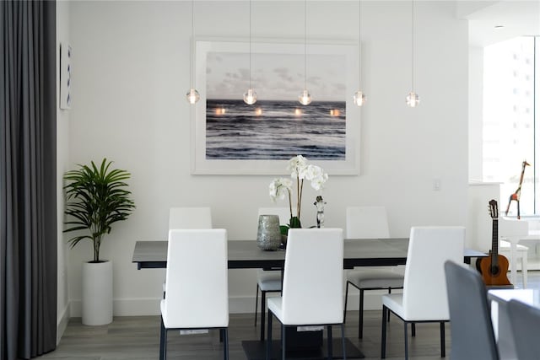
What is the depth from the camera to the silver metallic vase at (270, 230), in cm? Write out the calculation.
Opposite edges: (268, 214), (268, 250)
Real size parallel to the image plane ≈ 23.9 cm
Apparent size = 250 - 214 = 36 px
Focal length ≈ 670 px
Distance from the camera = focal length · real size / apparent size = 670 · 23.9 / 36 = 444.8 cm
